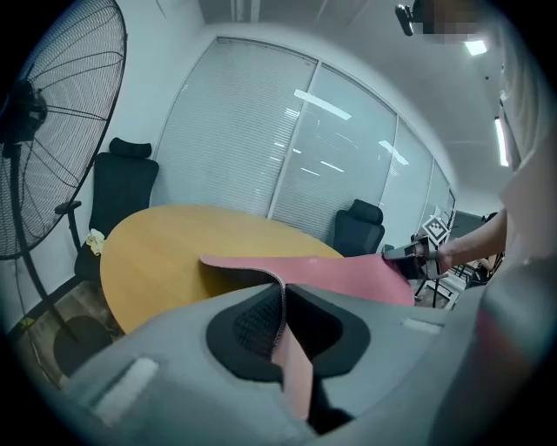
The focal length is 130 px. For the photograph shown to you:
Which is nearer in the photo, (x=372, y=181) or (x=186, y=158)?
(x=186, y=158)

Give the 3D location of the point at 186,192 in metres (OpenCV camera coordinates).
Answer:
(-0.750, -0.235, 0.913)

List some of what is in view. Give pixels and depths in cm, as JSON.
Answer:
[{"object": "desk", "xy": [165, 253], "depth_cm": 25.9}]

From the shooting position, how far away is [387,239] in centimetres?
138.9

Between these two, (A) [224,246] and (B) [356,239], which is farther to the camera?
(B) [356,239]

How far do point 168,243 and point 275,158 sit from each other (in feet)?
3.00

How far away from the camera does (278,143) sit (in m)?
0.94

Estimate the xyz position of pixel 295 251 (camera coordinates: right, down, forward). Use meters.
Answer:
(0.066, 0.131, 0.562)

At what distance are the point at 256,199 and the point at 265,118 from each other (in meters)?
0.65

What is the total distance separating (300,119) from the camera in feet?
2.99

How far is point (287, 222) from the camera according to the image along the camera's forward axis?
3.659 ft

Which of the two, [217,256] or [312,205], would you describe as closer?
[217,256]

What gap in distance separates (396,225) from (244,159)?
1882 millimetres

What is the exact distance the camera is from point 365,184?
1.15 metres

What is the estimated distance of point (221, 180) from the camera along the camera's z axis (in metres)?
0.94

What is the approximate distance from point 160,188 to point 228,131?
28.95 inches

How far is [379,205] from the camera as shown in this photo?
4.057 ft

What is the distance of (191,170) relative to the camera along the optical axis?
882 mm
